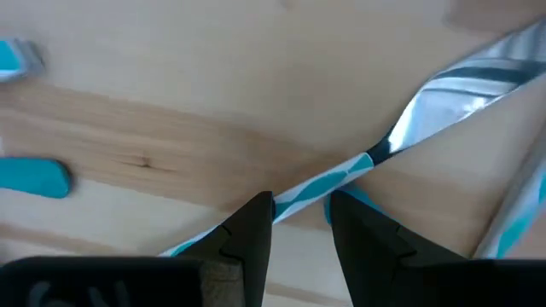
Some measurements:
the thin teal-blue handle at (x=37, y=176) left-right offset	left by 11 cm
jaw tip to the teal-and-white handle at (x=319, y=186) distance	1 cm
